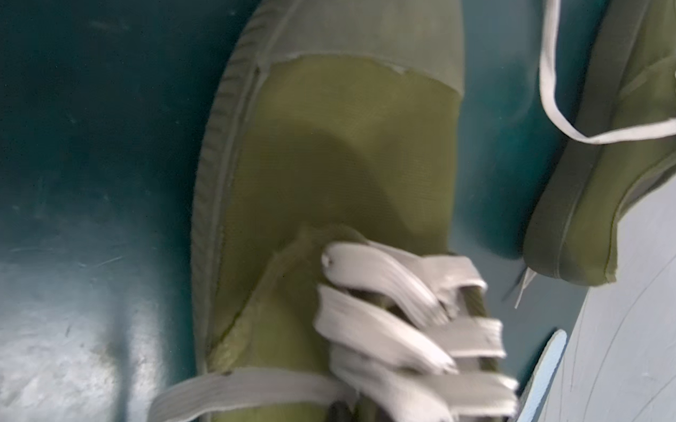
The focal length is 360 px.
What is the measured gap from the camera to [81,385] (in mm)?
117

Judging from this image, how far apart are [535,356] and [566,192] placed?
0.784 feet

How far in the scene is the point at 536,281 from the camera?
34.8 centimetres

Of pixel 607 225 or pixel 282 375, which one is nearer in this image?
pixel 282 375

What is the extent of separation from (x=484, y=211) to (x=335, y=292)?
0.617 feet

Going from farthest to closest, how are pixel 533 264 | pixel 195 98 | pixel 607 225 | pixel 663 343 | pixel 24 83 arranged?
pixel 663 343, pixel 533 264, pixel 607 225, pixel 195 98, pixel 24 83

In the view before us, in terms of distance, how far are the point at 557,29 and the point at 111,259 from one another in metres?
0.281

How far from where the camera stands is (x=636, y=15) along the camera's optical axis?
24.9 cm

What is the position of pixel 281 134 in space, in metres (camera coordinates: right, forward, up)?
(-0.015, 0.102, 0.020)

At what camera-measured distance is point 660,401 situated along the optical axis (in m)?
0.454

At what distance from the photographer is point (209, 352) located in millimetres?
100

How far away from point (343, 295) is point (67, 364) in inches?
3.56

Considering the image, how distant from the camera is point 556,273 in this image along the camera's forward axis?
27.3cm

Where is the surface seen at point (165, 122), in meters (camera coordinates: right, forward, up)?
(-0.051, 0.113, 0.025)

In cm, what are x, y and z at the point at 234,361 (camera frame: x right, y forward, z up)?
(-2.8, 9.7, -3.8)

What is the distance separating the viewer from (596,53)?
0.270 metres

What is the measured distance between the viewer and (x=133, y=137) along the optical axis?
0.356 ft

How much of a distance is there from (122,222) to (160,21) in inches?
2.19

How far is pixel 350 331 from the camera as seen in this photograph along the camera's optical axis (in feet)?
0.282

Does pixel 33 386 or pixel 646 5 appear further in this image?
pixel 646 5

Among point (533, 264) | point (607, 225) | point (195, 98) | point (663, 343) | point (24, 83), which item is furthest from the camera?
point (663, 343)

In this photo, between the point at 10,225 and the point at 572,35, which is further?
the point at 572,35

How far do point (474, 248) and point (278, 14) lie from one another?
0.203 meters
